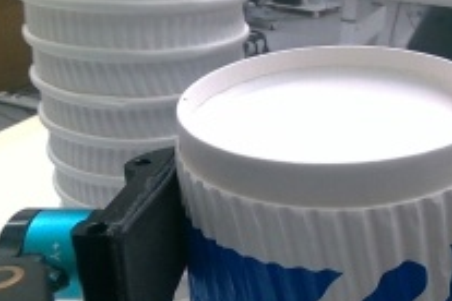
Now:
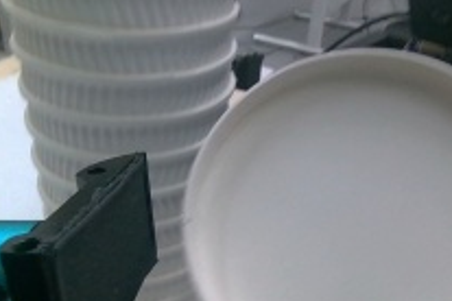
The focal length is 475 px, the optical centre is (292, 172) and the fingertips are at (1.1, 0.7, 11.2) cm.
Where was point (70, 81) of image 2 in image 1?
[91, 145]
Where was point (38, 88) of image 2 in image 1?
[62, 152]
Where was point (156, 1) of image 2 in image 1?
[166, 70]
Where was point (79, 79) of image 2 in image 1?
[98, 143]
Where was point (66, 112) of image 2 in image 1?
[87, 174]
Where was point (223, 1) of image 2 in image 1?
[230, 63]
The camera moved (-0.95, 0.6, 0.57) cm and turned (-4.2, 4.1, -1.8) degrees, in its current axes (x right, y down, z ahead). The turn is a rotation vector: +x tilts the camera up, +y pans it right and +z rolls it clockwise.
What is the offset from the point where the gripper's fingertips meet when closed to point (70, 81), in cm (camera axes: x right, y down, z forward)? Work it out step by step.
In image 1: (91, 145)
Lens distortion: small
Without the rotation = (91, 145) rotated by (4.2, -4.1, 1.8) degrees = (49, 101)
Shift in x = 49 - 70 = -21 px
Pixels from centre = 49 - 292 = -243 px
Depth = (focal length * move right - pixels from centre * move ahead) / shift = (475 * (-0.95) - (-243) * 0.57) / (-21) = (-451.25 - (-138.51)) / (-21) = -312.74 / (-21) = 14.9 cm
Right of the camera = (x - centre x) * depth / focal length = (70 - 292) * 14.9 / 475 = -7.0 cm
Down from the camera = (y - centre y) * depth / focal length = (81 - 172) * 14.9 / 475 = -2.9 cm
Offset = (right, down, depth) - fingertips = (-7.0, -2.9, 14.9) - (1.1, 0.7, 11.2) = (-8.1, -3.6, 3.7) cm
Is that point where the fingertips would close? no
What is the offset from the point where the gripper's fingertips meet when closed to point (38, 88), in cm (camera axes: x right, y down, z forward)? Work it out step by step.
In image 1: (62, 152)
Lens distortion: small
Without the rotation = (62, 152) rotated by (4.2, -4.1, 1.8) degrees = (18, 107)
Shift in x = 18 - 38 = -20 px
Pixels from centre = 18 - 292 = -274 px
Depth = (focal length * move right - pixels from centre * move ahead) / shift = (475 * (-0.95) - (-274) * 0.57) / (-20) = (-451.25 - (-156.18)) / (-20) = -295.07 / (-20) = 14.8 cm
Right of the camera = (x - centre x) * depth / focal length = (38 - 292) * 14.8 / 475 = -7.9 cm
Down from the camera = (y - centre y) * depth / focal length = (88 - 172) * 14.8 / 475 = -2.6 cm
Offset = (right, down, depth) - fingertips = (-7.9, -2.6, 14.8) - (1.1, 0.7, 11.2) = (-9.0, -3.3, 3.6) cm
Is that point where the fingertips would close? no
